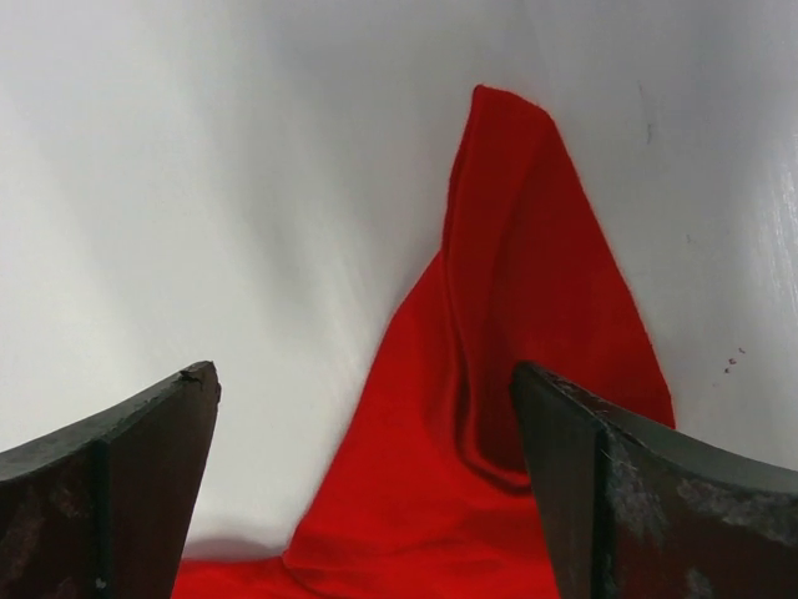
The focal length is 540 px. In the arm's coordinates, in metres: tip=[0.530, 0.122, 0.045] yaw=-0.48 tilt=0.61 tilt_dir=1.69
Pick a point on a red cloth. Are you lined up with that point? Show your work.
Red cloth: pixel (418, 529)
Spot straight below the gripper: (405, 322)
Gap right in the image ~ 0.007 m
Gap up in the image ~ -0.087 m
Image right, in the arm's axes = (cos(yaw), sin(yaw)) = (cos(-0.48), sin(-0.48)) = (0.887, -0.462)
Image up, in the arm's axes = (-sin(yaw), cos(yaw)) = (0.462, 0.887)
Move = gap right * image right + gap up * image up = 0.007 * (0.887, -0.462) + (-0.087) * (0.462, 0.887) = (-0.034, -0.080) m
New position = tip + move = (0.530, 0.122) + (-0.034, -0.080) = (0.496, 0.042) m
Length of the move = sqrt((-0.034)**2 + (-0.080)**2) = 0.087 m
Lined up (within 0.02 m)? 0.087 >= 0.02, so no
